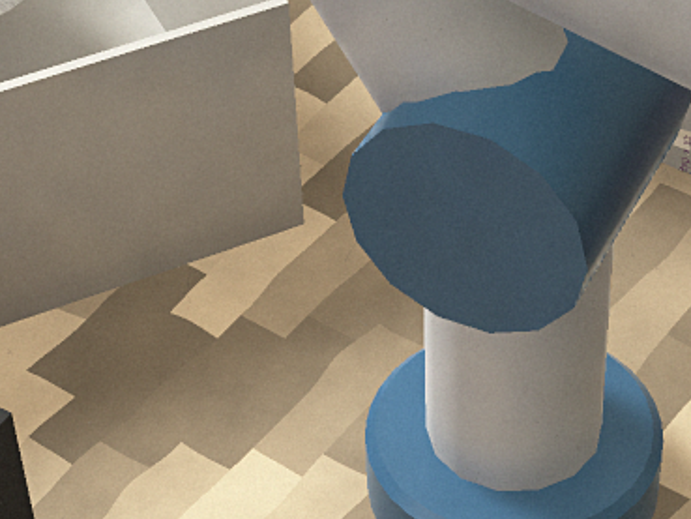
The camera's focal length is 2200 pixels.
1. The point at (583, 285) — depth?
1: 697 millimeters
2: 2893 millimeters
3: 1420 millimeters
1: 697 millimeters
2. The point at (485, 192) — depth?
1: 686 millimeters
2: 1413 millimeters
1: 686 millimeters
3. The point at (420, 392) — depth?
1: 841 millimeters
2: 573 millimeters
1: 841 millimeters
